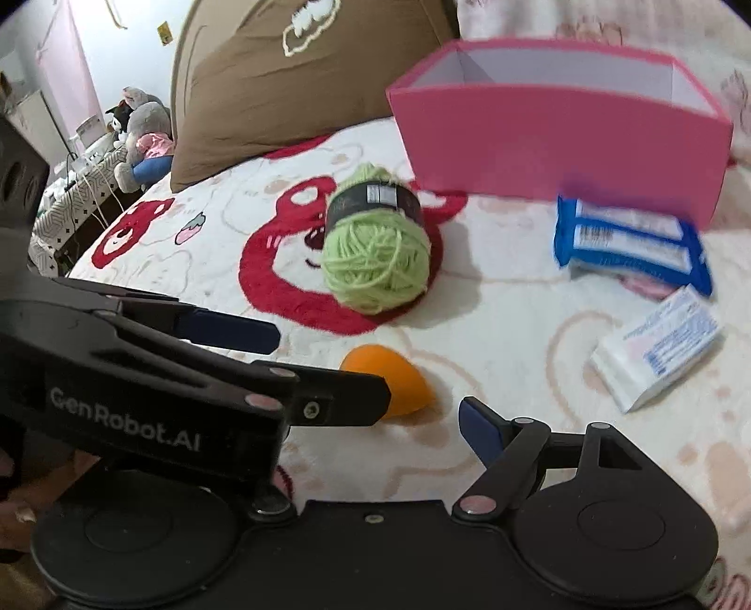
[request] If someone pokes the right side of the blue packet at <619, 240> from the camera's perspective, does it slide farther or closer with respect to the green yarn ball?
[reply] closer
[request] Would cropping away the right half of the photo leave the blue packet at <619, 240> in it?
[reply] no
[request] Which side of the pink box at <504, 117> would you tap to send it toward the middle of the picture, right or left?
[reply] right
